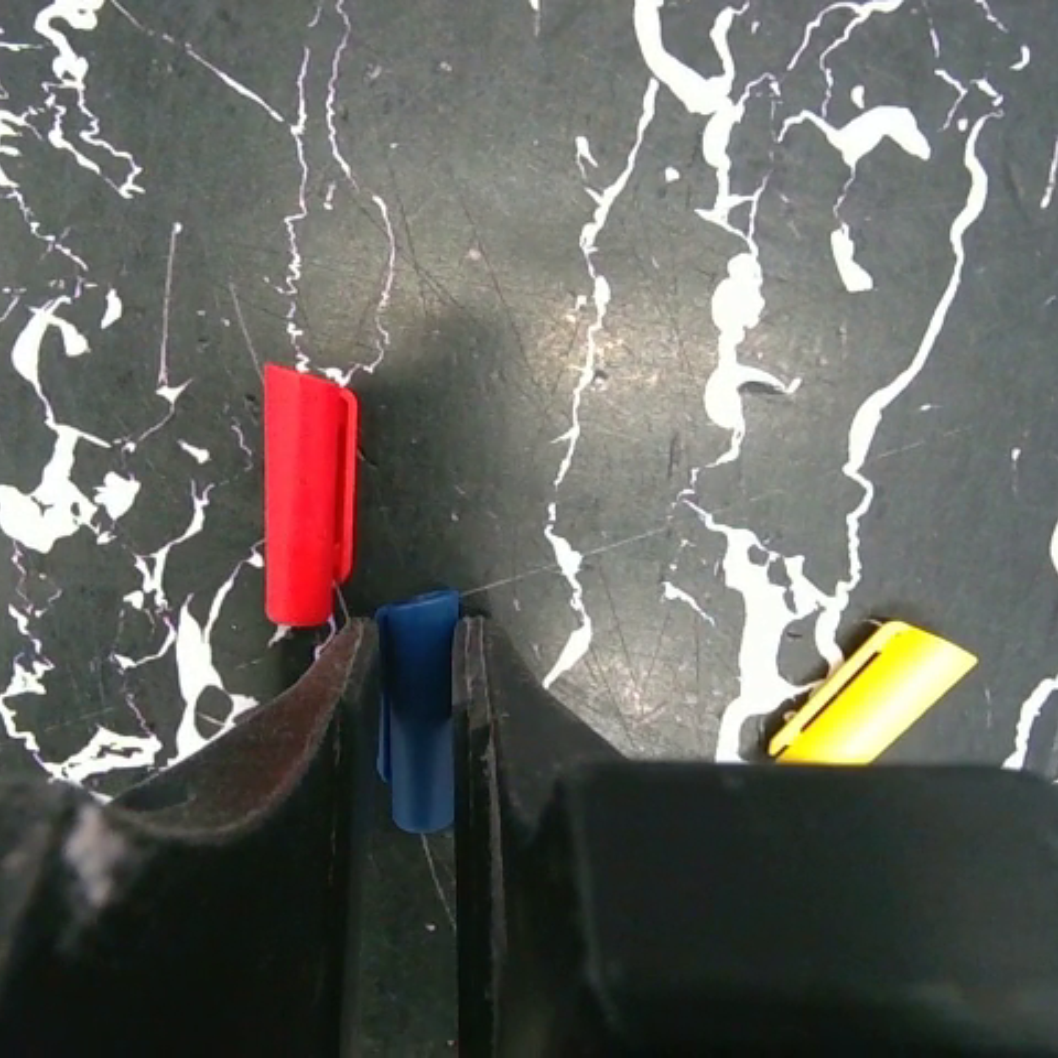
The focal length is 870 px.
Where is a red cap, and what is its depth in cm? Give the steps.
Pixel: (314, 417)
Edges: (310, 375), (310, 624)
Size in pixels = 624 - 375 = 249 px
Real size: about 4.0 cm
Depth = focal length * real size / size in pixels = 870 * 4.0 / 249 = 14.0 cm
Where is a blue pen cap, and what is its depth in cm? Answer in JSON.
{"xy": [415, 629], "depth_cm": 14.5}
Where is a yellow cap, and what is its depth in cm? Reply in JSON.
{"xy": [876, 695], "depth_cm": 14.9}
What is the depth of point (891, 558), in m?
0.153
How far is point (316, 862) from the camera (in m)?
0.068
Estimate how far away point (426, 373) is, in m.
0.145
